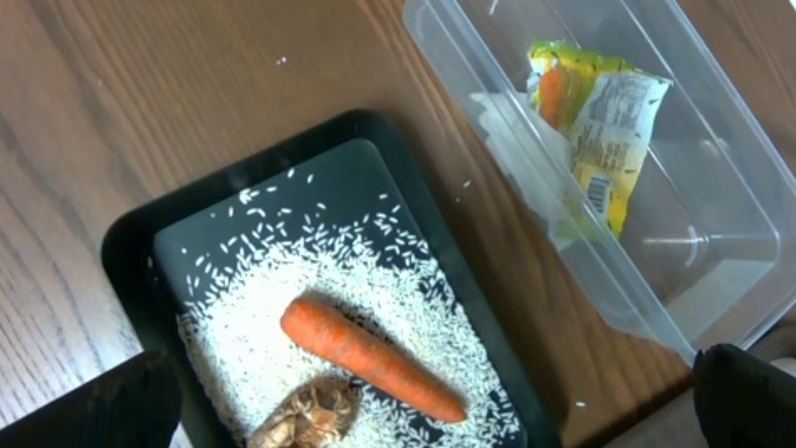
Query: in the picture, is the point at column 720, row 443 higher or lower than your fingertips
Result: Lower
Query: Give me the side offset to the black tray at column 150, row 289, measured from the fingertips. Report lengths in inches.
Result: Left 7.0 in
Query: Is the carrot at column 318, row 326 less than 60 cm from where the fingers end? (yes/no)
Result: Yes
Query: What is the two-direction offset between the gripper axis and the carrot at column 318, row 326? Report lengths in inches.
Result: Left 2.9 in, then down 6.0 in
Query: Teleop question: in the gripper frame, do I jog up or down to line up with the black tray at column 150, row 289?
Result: Down
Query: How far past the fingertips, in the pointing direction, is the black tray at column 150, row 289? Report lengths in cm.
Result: 20.2 cm
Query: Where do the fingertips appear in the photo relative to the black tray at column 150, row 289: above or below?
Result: Below
